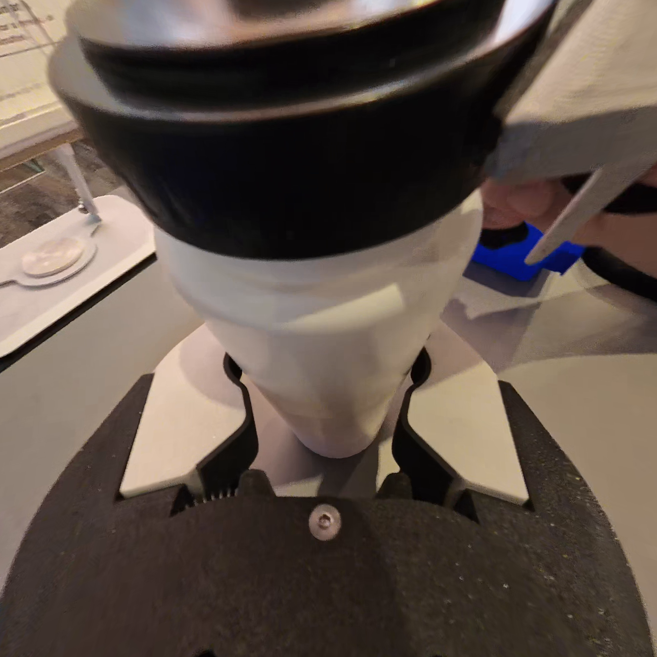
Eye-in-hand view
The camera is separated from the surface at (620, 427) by 20.2 centimetres.
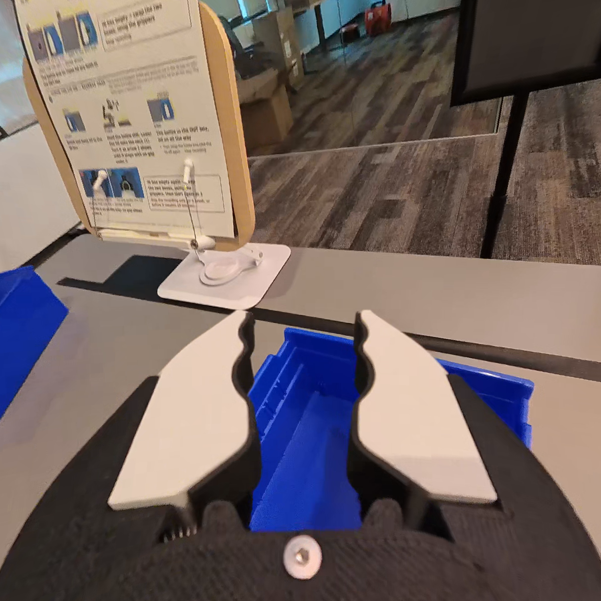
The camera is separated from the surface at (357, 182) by 231.3 centimetres.
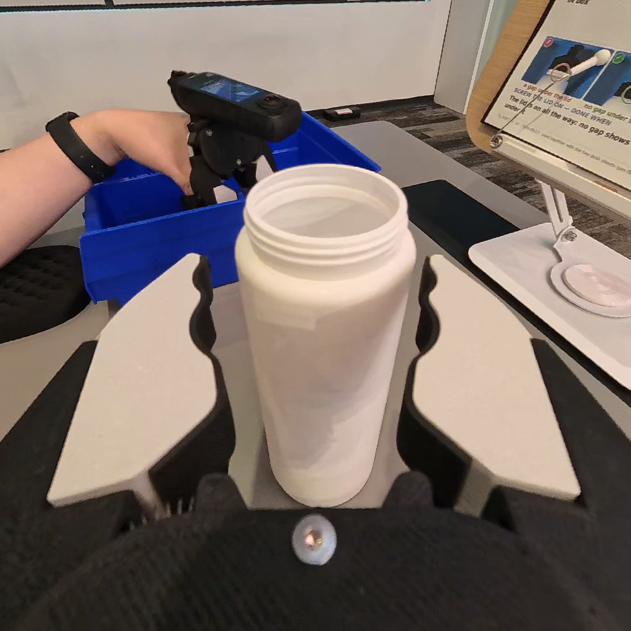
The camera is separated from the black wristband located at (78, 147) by 35.6 centimetres.
